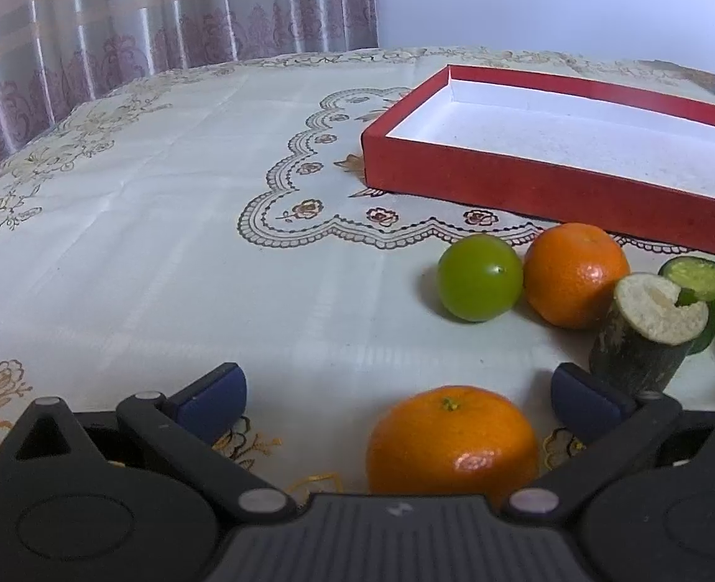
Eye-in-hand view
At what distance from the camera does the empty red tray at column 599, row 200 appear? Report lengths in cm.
About 20.7 centimeters.
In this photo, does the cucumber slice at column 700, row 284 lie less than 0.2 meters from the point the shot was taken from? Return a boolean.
True
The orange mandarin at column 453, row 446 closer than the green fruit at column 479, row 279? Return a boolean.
True
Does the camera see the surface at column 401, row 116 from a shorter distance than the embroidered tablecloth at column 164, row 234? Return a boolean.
False
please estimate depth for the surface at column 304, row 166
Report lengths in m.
About 0.304 meters.
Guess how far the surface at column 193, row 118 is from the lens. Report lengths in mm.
About 420 millimeters.
